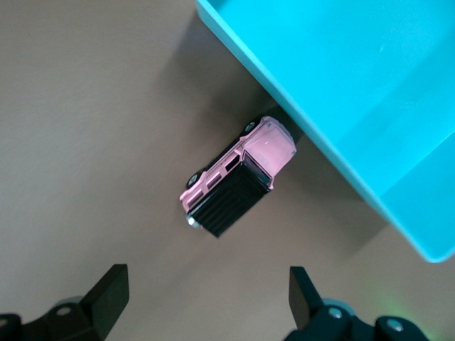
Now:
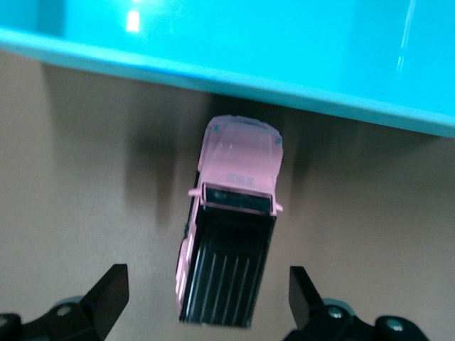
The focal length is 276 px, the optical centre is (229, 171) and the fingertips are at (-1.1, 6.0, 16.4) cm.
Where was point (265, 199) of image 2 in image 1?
[268, 178]
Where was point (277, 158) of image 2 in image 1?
[285, 160]
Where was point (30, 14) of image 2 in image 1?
out of view
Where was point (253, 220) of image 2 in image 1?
[259, 185]
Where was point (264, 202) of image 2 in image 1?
[267, 179]
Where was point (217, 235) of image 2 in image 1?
[237, 182]
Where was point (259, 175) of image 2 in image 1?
[273, 163]
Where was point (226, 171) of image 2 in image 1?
[258, 151]
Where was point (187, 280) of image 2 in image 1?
[206, 194]
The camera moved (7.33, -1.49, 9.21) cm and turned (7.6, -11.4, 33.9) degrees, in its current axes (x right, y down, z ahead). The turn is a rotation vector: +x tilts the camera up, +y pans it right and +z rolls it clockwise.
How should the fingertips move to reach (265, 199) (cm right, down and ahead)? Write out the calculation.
Same point in image 1: (268, 178)
Lens distortion: small
Without the rotation = (268, 178) rotated by (-7.6, 11.4, -33.9) degrees = (332, 173)
Disparity in x = 332 - 265 = 67 px
Pixels from centre = 332 - 229 = 103 px
Depth = (focal length * move right - pixels from centre * move ahead) / disparity = (276 * 7.33 - 103 * 9.21) / 67 = (2023.08 - 948.63) / 67 = 1074.45 / 67 = 16.0 cm
Right of the camera = (x - centre x) * depth / focal length = (265 - 229) * 16.0 / 276 = 2.1 cm
Down from the camera = (y - centre y) * depth / focal length = (199 - 171) * 16.0 / 276 = 1.6 cm
Offset = (right, down, depth) - fingertips = (2.1, 1.6, 16.0) - (-1.1, 6.0, 16.4) = (3.2, -4.4, -0.4) cm
If I closed now, would that point be between the fingertips? no
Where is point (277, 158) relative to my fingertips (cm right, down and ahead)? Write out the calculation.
Same point in image 1: (285, 160)
Lens distortion: small
Without the rotation = (285, 160) rotated by (-7.6, 11.4, -33.9) degrees = (336, 148)
Disparity in x = 336 - 277 = 59 px
Pixels from centre = 336 - 229 = 107 px
Depth = (focal length * move right - pixels from centre * move ahead) / disparity = (276 * 7.33 - 107 * 9.21) / 59 = (2023.08 - 985.47) / 59 = 1037.61 / 59 = 17.6 cm
Right of the camera = (x - centre x) * depth / focal length = (277 - 229) * 17.6 / 276 = 3.1 cm
Down from the camera = (y - centre y) * depth / focal length = (158 - 171) * 17.6 / 276 = -0.8 cm
Offset = (right, down, depth) - fingertips = (3.1, -0.8, 17.6) - (-1.1, 6.0, 16.4) = (4.2, -6.8, 1.2) cm
If I closed now, would that point be between the fingertips? no
